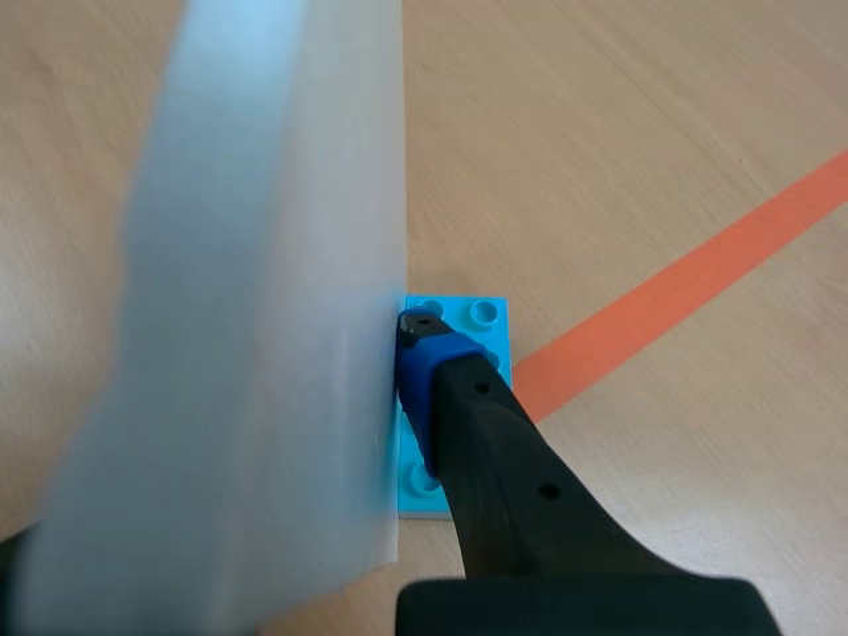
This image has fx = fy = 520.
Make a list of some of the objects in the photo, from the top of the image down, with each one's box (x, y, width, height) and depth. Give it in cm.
1. orange tape strip: [513, 151, 335, 272], 19.3 cm
2. blue toy brick: [396, 295, 115, 224], 17.0 cm

